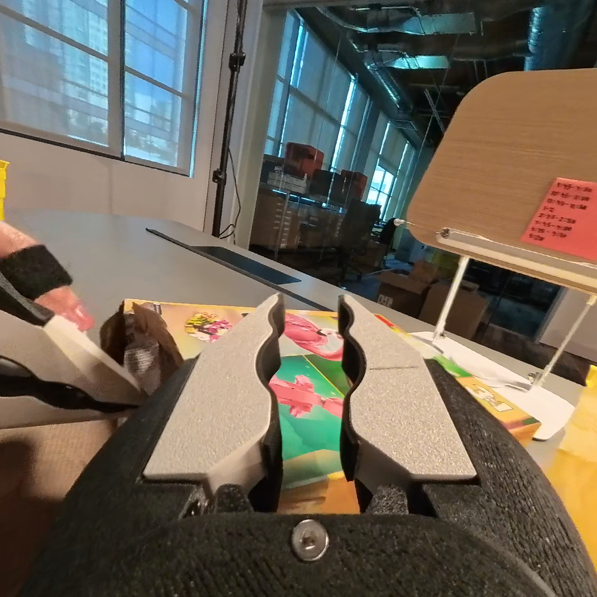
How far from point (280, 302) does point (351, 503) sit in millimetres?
101

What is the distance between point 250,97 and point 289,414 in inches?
154.45

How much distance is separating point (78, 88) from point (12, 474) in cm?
335.3

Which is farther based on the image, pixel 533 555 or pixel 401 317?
pixel 401 317

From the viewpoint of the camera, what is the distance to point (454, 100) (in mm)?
4723

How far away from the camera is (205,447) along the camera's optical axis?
67 millimetres

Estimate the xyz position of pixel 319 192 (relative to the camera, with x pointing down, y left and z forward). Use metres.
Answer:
(-1.423, -0.322, 4.411)

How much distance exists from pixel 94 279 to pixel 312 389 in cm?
37.0

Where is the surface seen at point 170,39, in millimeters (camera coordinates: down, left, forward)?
(-2271, 1116, 3049)

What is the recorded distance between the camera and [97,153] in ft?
9.09

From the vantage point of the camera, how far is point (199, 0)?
10.304ft

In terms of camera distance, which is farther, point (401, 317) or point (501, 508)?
point (401, 317)

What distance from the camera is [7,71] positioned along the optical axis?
7.558 feet

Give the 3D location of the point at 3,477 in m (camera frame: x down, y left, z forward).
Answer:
(0.091, 0.148, 0.157)

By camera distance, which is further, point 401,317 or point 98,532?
point 401,317

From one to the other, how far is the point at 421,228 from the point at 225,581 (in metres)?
0.46

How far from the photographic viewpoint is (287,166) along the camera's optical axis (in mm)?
4050

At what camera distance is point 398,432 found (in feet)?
0.22

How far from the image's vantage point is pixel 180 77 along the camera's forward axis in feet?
10.55

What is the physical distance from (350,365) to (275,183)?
406.1 cm

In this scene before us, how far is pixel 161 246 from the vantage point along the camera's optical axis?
66.0 centimetres
